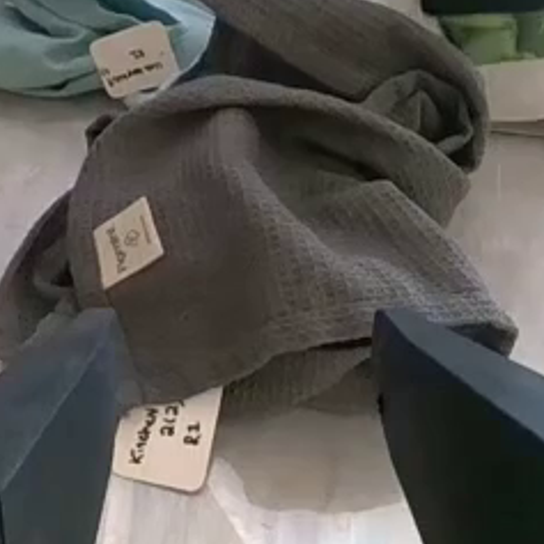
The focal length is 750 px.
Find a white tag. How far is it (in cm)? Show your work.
Position in the image: (136, 63)
Opposite edges: (99, 72), (171, 48)
Apparent size = sqrt((171 - 99)^2 + (72 - 48)^2) = 76 px
Real size ≈ 4.2 cm
Depth = focal length * real size / apparent size = 750 * 4.2 / 76 = 41.4 cm
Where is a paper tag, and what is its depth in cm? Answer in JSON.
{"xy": [127, 239], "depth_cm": 28.8}
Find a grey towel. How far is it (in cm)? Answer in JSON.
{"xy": [299, 154], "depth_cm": 29.6}
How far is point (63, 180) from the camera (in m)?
0.388
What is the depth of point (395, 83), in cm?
32.9
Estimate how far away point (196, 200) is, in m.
0.278
